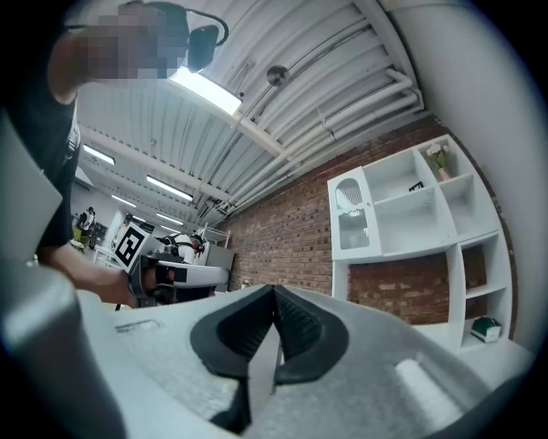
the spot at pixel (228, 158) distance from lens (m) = 2.24
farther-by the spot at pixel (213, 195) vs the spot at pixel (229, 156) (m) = 0.92
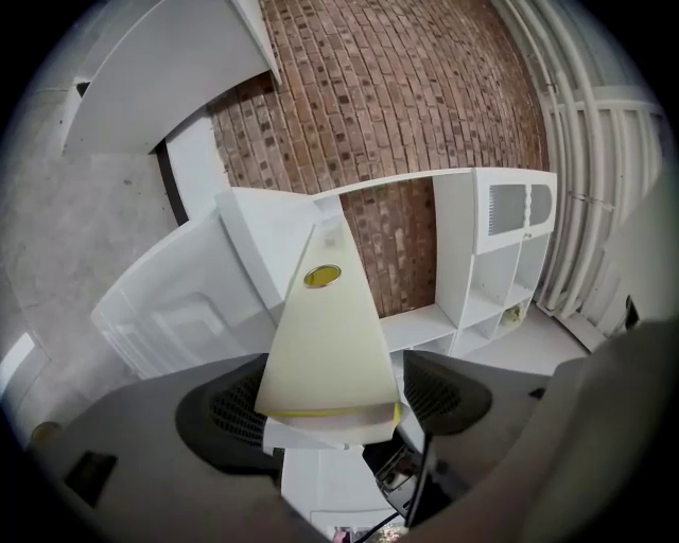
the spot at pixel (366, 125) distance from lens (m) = 0.56
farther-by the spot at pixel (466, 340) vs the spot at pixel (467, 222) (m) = 0.37
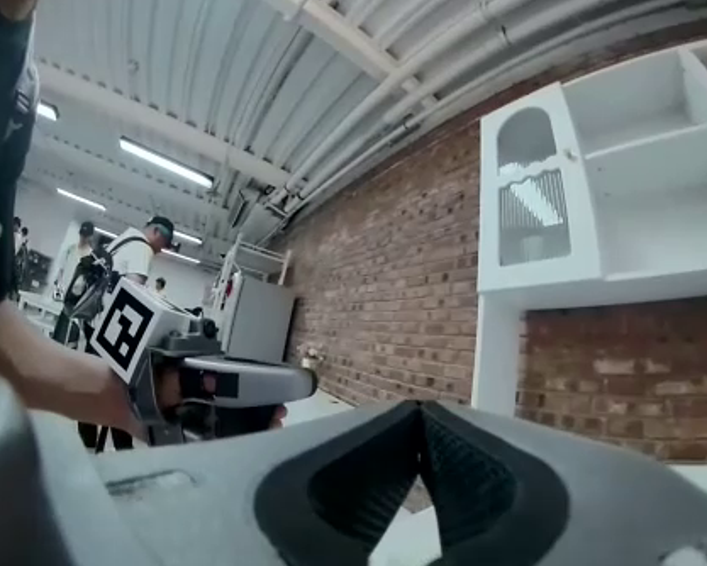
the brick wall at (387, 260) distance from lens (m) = 1.55
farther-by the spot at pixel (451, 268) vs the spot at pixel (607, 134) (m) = 0.58
